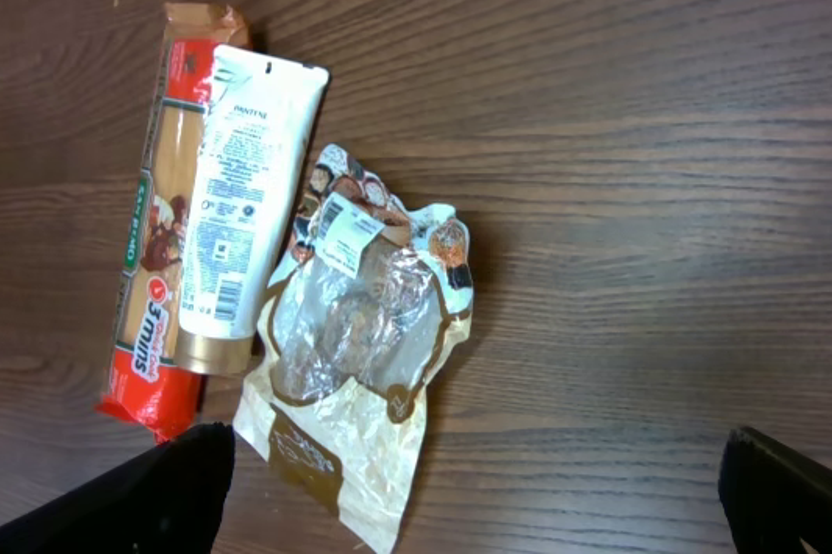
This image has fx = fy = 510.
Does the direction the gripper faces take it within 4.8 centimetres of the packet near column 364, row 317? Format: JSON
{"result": false}
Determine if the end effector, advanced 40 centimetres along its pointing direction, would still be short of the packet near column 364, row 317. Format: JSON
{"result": false}
